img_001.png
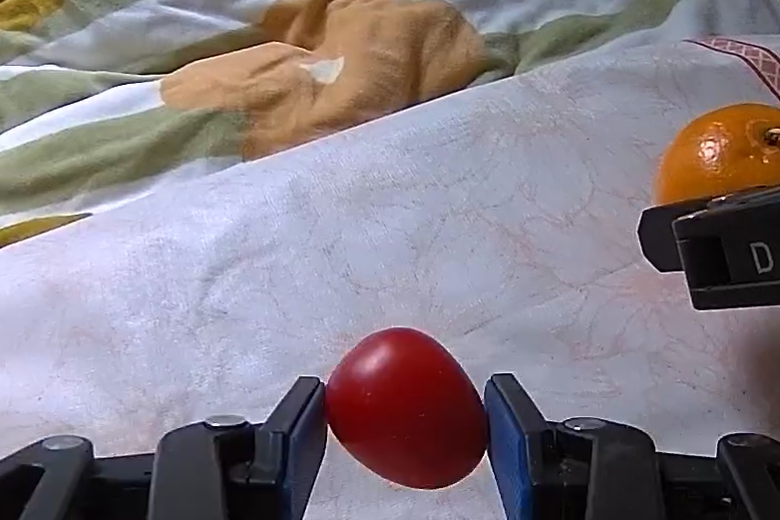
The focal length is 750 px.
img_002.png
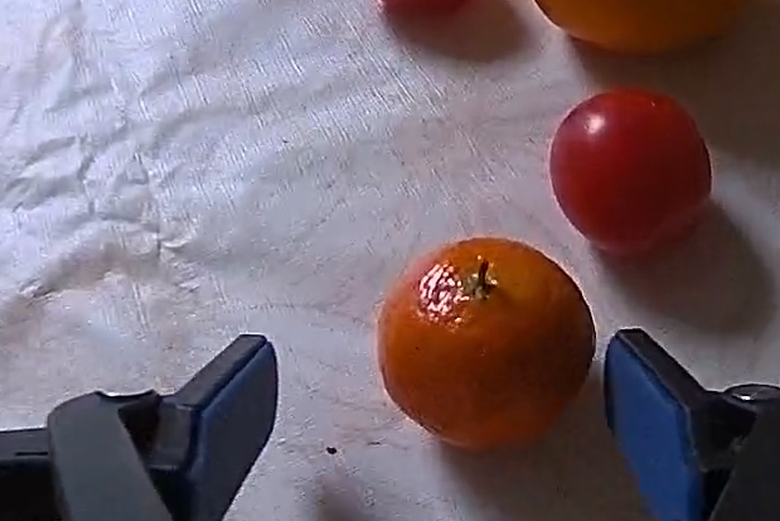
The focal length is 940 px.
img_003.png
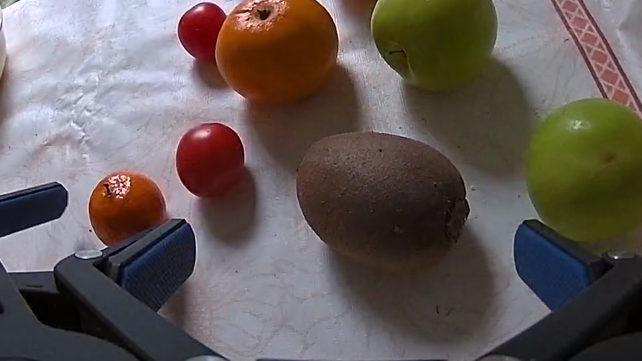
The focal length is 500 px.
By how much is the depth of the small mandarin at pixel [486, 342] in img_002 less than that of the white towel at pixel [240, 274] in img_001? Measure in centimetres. 13.3 cm
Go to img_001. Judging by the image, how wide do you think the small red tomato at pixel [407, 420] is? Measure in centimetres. 3.4 cm
